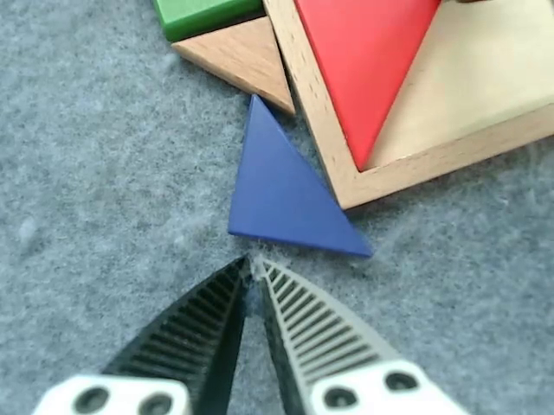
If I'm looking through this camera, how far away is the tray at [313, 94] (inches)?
5.1 inches.
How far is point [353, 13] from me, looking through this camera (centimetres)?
12.9 centimetres.
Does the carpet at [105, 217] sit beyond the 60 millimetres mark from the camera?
Yes.
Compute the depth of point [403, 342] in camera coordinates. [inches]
5.1 inches.
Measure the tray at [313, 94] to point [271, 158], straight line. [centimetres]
2.6 centimetres.
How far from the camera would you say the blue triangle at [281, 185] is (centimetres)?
12.6 centimetres.
